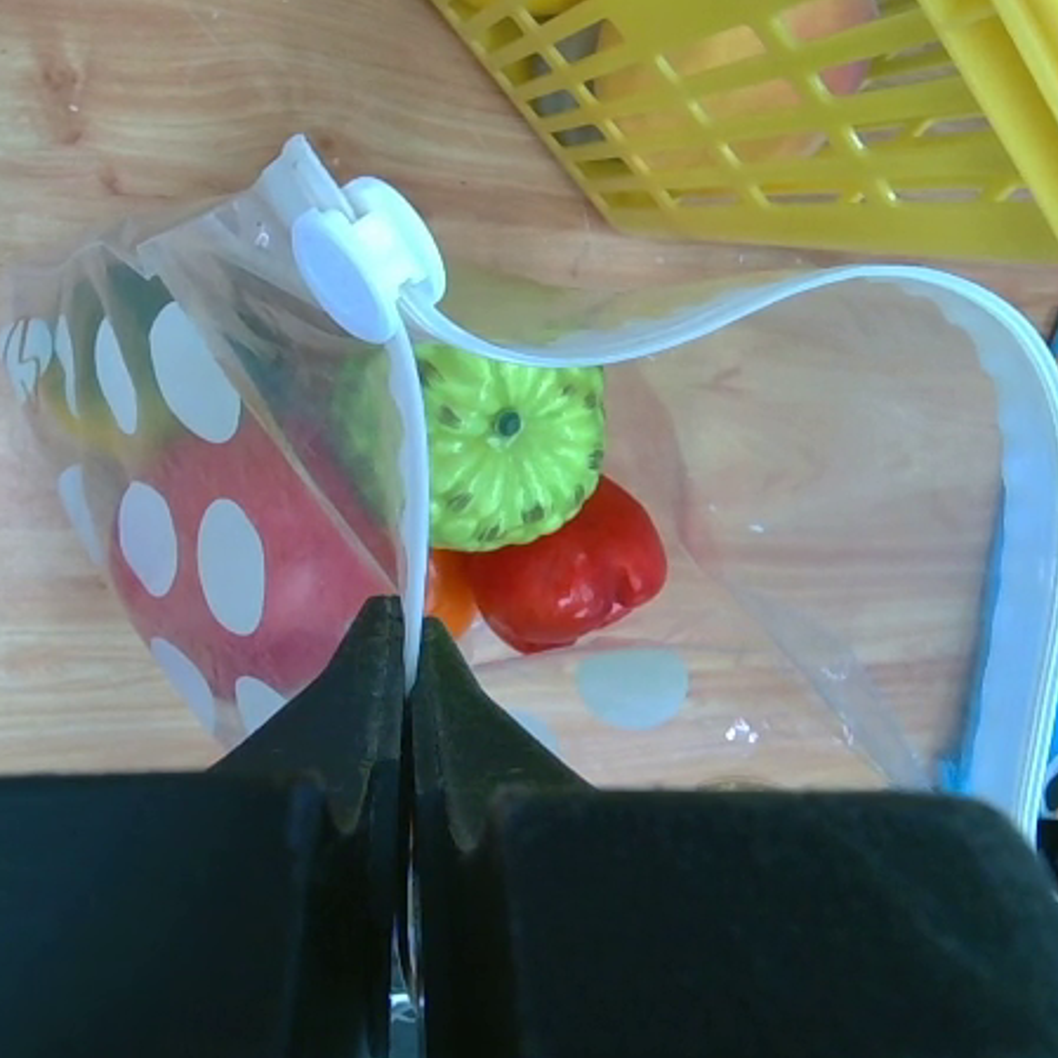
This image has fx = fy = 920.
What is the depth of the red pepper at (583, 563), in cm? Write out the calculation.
Physical size ≈ 6.1 cm
Edge pixels: (480, 614), (656, 528)
Apparent size = √((656 - 480)² + (614 - 528)²) = 196 px
Depth = focal length · physical size / apparent size = 920 · 6.1 / 196 = 28.6 cm
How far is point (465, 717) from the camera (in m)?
0.097
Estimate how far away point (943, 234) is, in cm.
20.9
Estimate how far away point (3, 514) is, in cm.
32.9
